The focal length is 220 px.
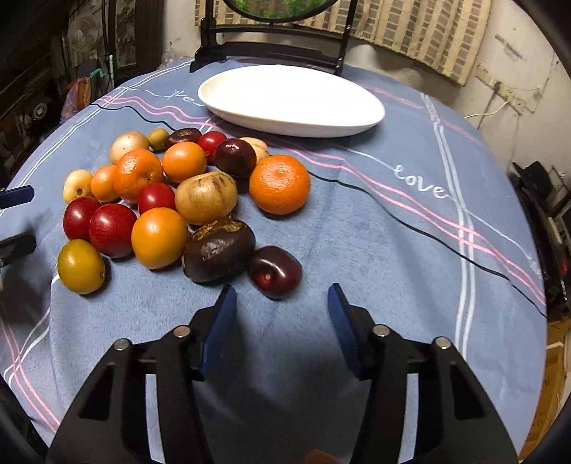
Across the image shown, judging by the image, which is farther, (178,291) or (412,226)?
(412,226)

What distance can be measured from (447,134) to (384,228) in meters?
0.317

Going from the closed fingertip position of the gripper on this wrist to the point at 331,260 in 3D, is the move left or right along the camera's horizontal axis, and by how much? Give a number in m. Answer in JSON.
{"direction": "right", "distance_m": 0.031}

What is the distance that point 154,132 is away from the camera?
0.189 m

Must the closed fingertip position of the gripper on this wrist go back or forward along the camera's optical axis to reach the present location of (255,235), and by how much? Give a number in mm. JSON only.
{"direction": "forward", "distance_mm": 25}

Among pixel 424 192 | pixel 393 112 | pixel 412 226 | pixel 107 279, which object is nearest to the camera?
pixel 107 279

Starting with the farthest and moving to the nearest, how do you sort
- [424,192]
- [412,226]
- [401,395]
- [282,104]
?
1. [282,104]
2. [424,192]
3. [412,226]
4. [401,395]

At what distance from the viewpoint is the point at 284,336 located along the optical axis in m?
0.113

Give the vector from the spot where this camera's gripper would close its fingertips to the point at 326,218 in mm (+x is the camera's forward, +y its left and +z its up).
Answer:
(33, -32, 48)

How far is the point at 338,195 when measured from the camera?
0.175 meters

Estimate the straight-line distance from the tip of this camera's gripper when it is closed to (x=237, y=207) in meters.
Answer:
0.077

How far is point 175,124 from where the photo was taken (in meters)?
0.232

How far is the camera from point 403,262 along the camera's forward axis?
145 millimetres

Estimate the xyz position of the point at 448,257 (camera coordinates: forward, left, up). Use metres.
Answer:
(0.150, -0.144, -0.021)

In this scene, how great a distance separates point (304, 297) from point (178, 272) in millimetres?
83

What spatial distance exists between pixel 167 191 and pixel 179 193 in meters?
0.018

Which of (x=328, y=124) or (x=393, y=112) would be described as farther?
(x=393, y=112)

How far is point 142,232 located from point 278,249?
8.2cm

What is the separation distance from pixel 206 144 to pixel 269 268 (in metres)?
0.132

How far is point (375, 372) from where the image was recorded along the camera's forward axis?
0.059 metres

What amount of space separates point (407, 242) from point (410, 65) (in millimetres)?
1053

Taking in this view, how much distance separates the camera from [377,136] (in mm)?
247

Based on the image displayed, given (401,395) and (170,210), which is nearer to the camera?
(401,395)

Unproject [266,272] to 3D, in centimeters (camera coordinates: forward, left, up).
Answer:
(11.8, 0.9, -2.1)

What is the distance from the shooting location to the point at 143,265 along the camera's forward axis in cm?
12.0

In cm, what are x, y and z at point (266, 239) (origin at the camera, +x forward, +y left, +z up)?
(15.2, 1.2, -0.4)

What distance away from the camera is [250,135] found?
0.725ft
